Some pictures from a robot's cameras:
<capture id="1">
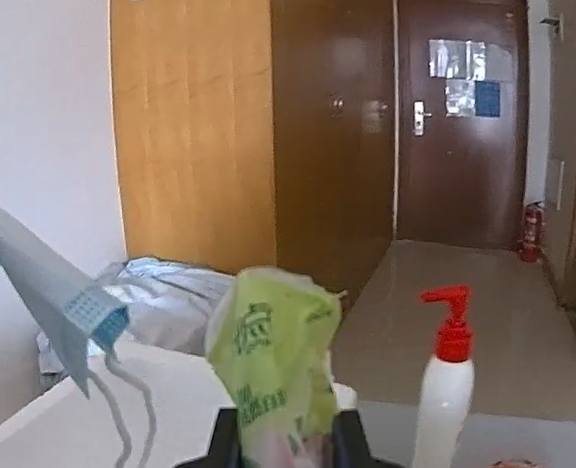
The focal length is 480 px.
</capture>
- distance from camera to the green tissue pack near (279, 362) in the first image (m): 0.10
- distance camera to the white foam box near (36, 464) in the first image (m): 0.23
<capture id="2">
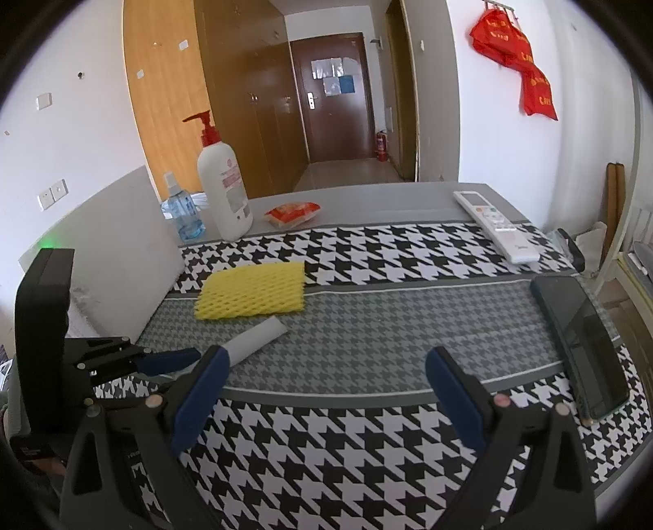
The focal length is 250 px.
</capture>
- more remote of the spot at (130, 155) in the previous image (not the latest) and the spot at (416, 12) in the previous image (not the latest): spot at (416, 12) in the previous image (not the latest)
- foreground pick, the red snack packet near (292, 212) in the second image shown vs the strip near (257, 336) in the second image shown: strip
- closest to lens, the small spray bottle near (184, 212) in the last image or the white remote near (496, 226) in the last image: white remote
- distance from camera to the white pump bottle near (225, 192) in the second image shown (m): 0.31
